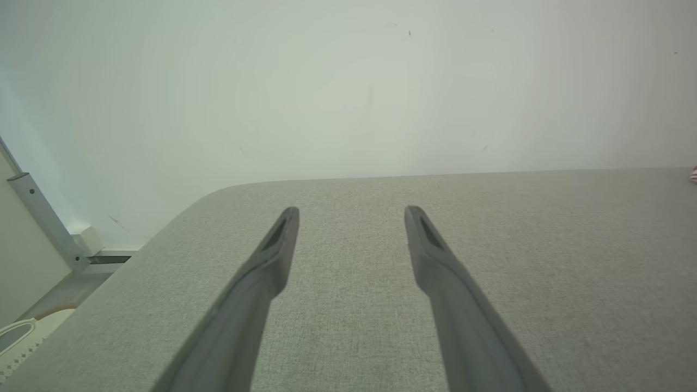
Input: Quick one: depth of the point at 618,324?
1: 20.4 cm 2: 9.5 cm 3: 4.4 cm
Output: 1
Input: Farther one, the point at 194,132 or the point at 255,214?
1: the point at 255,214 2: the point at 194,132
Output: 2
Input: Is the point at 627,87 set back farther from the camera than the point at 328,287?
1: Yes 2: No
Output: 1
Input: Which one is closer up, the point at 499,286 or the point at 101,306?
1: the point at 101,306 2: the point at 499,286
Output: 2
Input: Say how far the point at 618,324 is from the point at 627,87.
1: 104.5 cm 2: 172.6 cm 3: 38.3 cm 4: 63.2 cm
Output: 4
